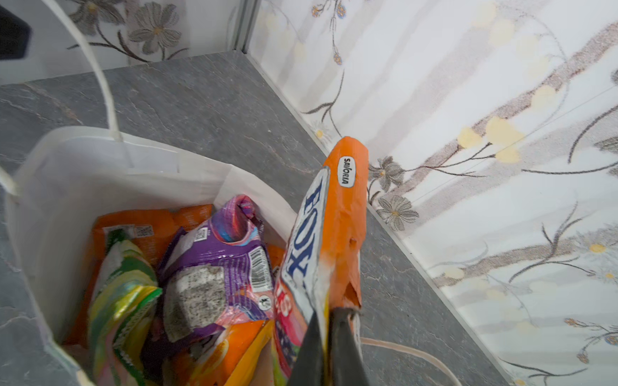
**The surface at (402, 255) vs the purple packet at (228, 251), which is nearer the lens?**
the purple packet at (228, 251)

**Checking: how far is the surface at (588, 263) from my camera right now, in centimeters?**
39.9 centimetres

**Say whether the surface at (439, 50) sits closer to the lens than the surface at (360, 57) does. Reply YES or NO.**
YES

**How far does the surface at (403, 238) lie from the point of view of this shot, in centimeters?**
60.7 centimetres

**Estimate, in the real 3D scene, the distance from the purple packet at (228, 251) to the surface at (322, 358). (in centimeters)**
17.6 centimetres

